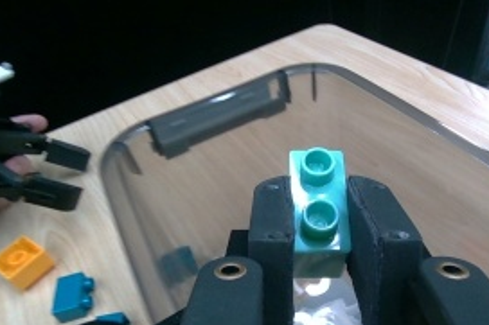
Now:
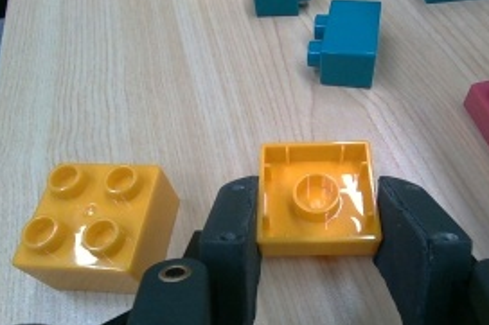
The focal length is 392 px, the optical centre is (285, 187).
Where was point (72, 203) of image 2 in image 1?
out of view
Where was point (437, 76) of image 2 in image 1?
out of view
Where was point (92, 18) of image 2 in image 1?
out of view
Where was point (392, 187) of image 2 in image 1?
on the gripper
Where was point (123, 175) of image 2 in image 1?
out of view
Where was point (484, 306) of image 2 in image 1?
on the gripper
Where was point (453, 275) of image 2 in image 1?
on the gripper
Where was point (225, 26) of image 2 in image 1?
out of view
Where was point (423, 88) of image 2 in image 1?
out of view
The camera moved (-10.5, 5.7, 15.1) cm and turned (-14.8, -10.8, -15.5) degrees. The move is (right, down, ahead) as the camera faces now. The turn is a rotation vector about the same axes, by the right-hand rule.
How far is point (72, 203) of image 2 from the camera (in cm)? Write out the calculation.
Match in image 1: out of view, so can't triangulate
Depth: about 10.3 cm
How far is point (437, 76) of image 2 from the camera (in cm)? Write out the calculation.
Match in image 1: out of view, so can't triangulate
Depth: about 14.4 cm
